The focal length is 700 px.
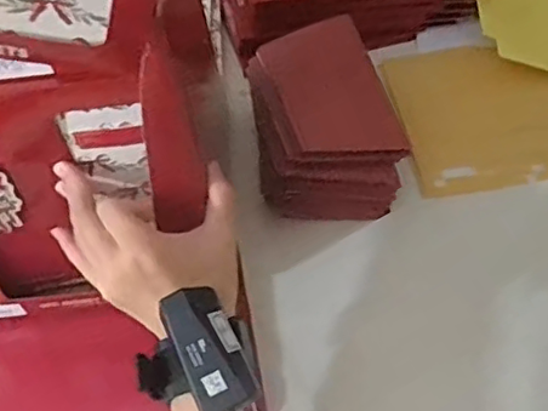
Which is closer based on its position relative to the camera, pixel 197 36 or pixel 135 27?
pixel 135 27

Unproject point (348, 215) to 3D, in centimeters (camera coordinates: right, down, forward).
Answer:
(6.3, 0.8, 57.9)

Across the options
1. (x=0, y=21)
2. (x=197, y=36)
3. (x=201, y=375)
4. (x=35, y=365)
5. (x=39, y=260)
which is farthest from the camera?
(x=197, y=36)

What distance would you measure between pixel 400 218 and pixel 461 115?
17.4 centimetres

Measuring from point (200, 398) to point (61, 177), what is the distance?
179 millimetres

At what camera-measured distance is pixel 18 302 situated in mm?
525

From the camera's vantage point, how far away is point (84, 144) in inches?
17.83

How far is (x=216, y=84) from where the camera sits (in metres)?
0.644

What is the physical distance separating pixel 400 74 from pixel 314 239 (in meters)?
0.219

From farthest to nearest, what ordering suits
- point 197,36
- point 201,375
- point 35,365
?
1. point 197,36
2. point 35,365
3. point 201,375

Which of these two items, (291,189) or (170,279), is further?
(291,189)

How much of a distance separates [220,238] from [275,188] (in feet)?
0.454

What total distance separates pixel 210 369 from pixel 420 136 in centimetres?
41.4

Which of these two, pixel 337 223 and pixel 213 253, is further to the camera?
pixel 337 223

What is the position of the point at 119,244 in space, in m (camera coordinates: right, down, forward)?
(-0.090, 0.023, 0.417)

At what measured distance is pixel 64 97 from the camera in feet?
1.381

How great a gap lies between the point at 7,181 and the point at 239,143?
9.72 inches

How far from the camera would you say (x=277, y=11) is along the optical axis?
70.6 cm

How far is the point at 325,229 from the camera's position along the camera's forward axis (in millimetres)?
577

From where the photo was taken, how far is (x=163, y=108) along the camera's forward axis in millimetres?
398

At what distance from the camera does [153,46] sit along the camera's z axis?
1.199 feet

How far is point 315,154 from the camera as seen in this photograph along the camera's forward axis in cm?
54.0

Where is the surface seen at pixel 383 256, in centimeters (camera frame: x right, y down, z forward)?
(8.8, 4.1, 55.4)
